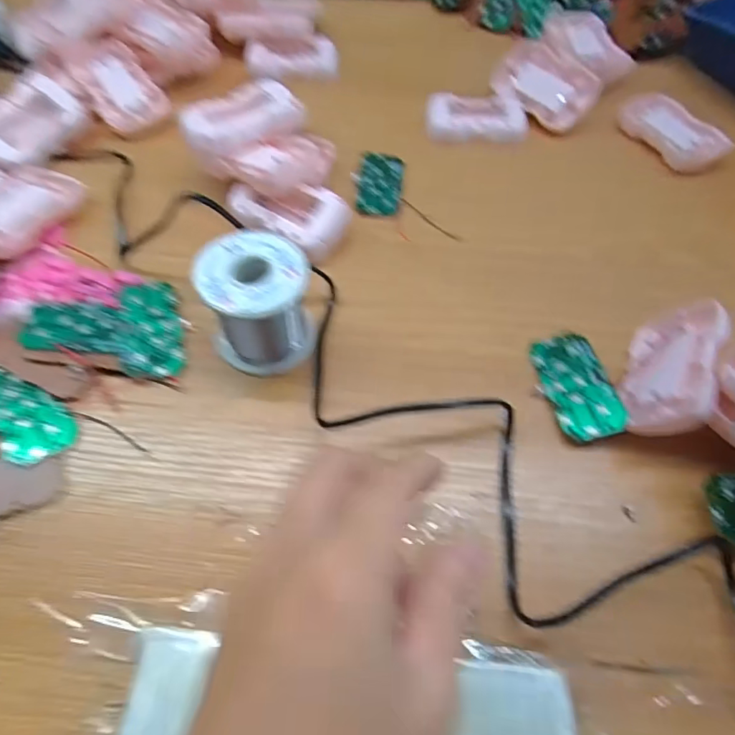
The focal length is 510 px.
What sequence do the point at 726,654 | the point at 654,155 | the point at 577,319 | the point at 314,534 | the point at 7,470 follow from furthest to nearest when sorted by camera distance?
the point at 654,155, the point at 577,319, the point at 7,470, the point at 726,654, the point at 314,534

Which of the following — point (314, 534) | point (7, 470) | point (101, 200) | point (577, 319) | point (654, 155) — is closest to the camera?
point (314, 534)

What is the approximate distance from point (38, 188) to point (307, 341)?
249 millimetres

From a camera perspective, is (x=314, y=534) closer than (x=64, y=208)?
Yes

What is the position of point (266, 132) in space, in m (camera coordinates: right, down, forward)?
(-0.075, -0.175, 0.379)

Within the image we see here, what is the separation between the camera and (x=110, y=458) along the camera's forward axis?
293mm

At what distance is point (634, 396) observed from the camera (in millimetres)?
309

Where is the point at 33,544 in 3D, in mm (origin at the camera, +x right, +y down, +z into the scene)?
(-176, 93, 267)

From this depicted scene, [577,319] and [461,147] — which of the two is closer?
[577,319]

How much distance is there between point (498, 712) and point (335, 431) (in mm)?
151

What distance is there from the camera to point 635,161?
0.436 m

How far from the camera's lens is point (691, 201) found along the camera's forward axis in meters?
0.418

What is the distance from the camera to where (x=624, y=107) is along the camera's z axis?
461mm

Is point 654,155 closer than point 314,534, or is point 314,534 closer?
point 314,534

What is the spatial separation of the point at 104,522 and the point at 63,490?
0.031m

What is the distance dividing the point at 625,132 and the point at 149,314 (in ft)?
1.396

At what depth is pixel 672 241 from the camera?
0.393 m

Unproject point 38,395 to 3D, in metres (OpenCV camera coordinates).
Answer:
(-0.198, 0.017, 0.306)

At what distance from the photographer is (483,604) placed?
0.259 meters

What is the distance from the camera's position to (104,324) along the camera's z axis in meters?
0.328

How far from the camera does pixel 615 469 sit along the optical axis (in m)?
0.296

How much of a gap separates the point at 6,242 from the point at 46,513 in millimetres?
206

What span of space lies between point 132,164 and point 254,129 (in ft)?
0.393
